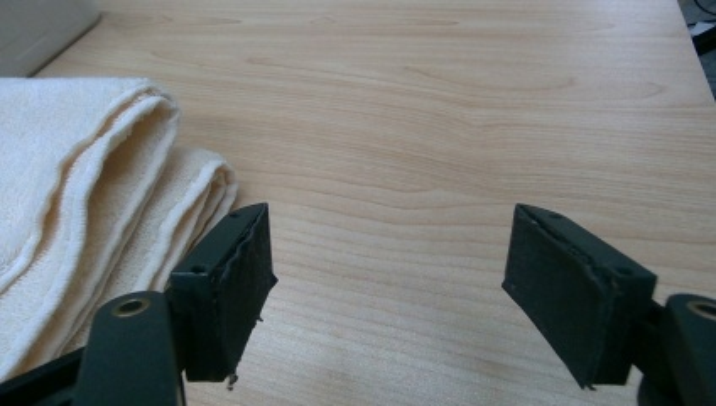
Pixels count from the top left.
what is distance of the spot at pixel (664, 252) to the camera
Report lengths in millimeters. 138 mm
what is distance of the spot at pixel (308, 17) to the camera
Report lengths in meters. 0.290 m
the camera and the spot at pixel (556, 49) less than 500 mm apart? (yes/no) Yes
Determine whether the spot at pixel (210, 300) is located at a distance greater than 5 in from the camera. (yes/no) No
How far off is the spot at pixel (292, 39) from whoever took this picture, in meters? 0.272 m
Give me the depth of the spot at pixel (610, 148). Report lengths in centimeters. 17.1 cm
